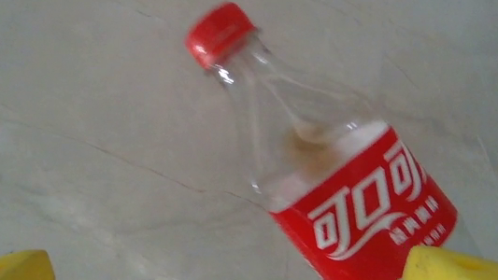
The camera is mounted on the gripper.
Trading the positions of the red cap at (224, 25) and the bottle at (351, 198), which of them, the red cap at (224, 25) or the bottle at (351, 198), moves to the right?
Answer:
The red cap
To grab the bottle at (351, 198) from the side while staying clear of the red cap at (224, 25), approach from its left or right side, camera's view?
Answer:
Right
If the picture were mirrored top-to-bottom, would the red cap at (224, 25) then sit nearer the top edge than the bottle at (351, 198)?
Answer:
No
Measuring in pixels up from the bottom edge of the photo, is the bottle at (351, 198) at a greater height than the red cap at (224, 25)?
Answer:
No
